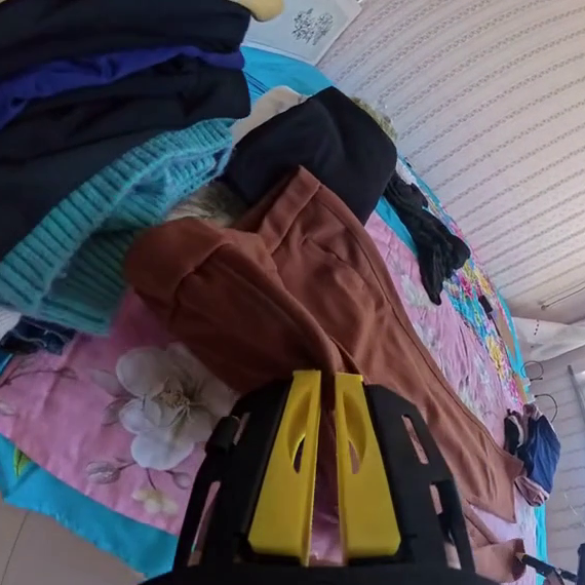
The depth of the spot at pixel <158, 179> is 7 in.
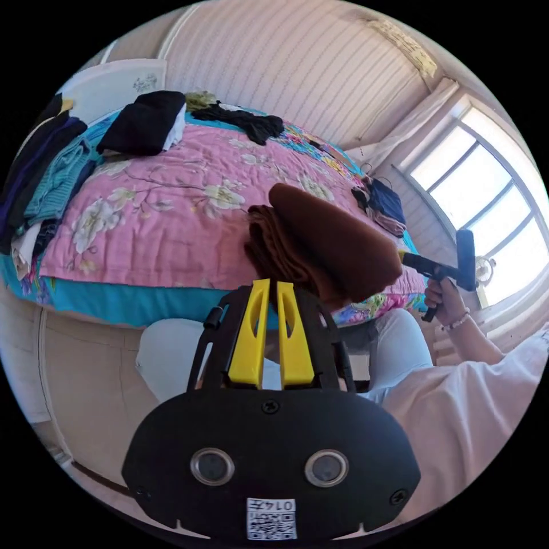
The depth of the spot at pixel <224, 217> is 11 in.
